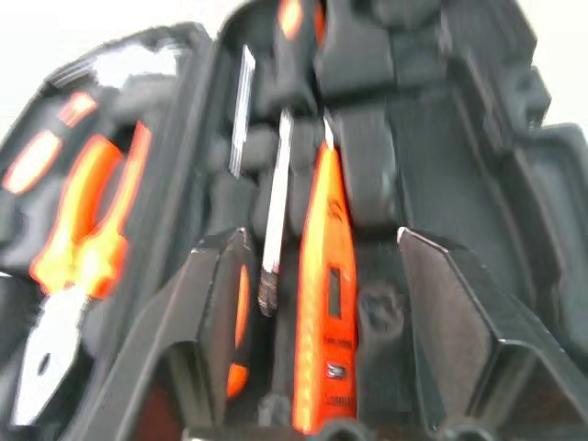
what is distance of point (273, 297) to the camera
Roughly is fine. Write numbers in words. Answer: Twelve centimetres.
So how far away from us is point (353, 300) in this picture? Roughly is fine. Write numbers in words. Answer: Eleven centimetres.
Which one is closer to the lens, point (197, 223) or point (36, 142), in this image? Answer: Point (197, 223).
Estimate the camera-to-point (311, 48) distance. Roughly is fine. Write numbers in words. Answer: Eighteen centimetres.
